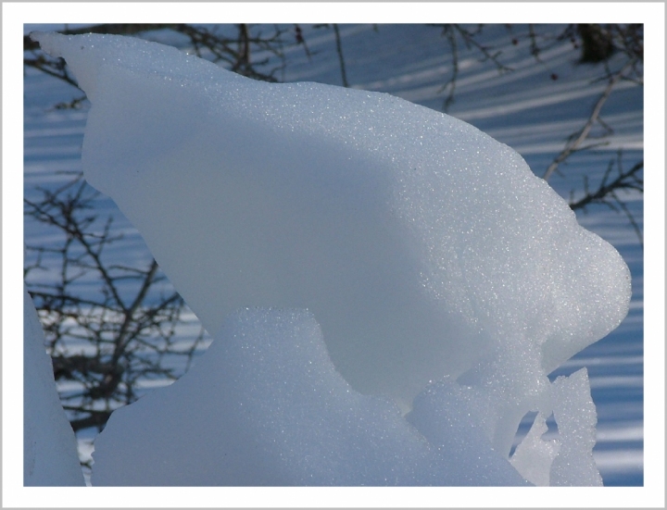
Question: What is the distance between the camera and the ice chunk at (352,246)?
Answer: 1.000 m

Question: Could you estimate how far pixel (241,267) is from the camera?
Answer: 1.016 m

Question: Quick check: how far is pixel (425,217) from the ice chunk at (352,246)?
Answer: 0.063 m

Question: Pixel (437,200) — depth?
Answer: 1.004 m

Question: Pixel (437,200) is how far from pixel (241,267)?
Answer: 0.167 m

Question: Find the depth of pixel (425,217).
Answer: 1.000 m

